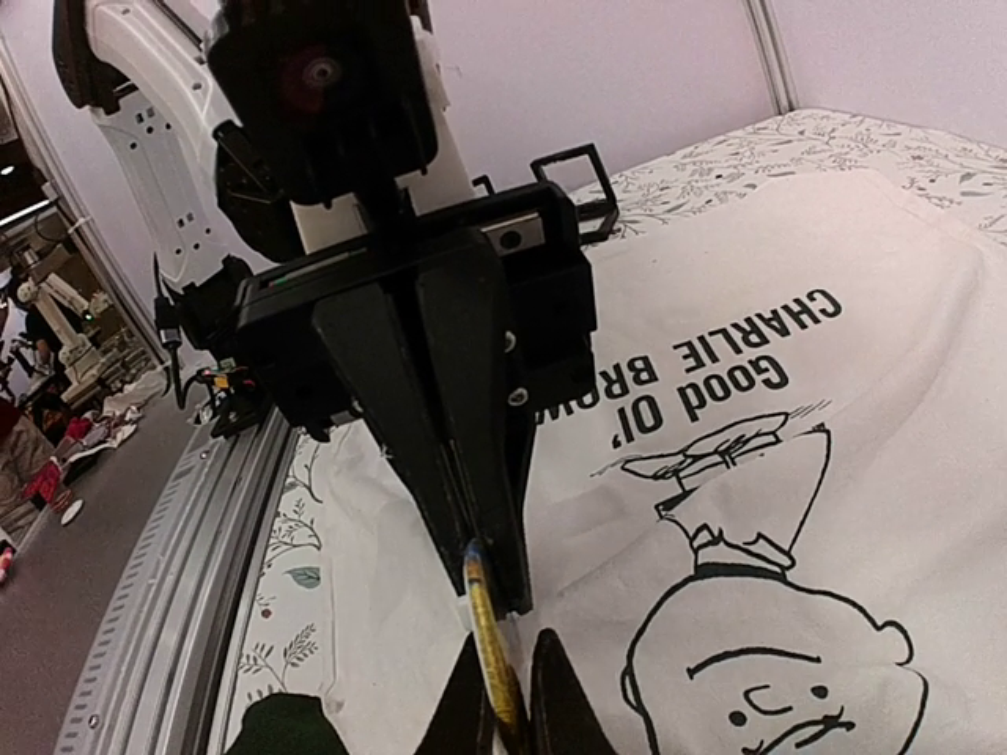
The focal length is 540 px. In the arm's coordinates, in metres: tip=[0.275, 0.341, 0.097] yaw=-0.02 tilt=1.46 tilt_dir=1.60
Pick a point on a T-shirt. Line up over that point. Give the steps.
T-shirt: pixel (767, 511)
Going straight down, the gripper lands at: (512, 652)
Gap right in the image ≈ 0.073 m
Gap up in the image ≈ 0.082 m
Image right, in the arm's axes = (cos(yaw), sin(yaw)) = (cos(-0.02), sin(-0.02)) = (1.000, -0.020)
Image up, in the arm's axes = (-sin(yaw), cos(yaw)) = (0.020, 1.000)
Move = gap right × image right + gap up × image up = 0.073 × (1.000, -0.020) + 0.082 × (0.020, 1.000) = (0.075, 0.081) m
Target = tip + move = (0.275, 0.341) + (0.075, 0.081) = (0.350, 0.422) m
Distance to move = √(0.075² + 0.081²) = 0.110 m
Lined up before moving (within 0.02 m)? 0.110 ≥ 0.02, so no
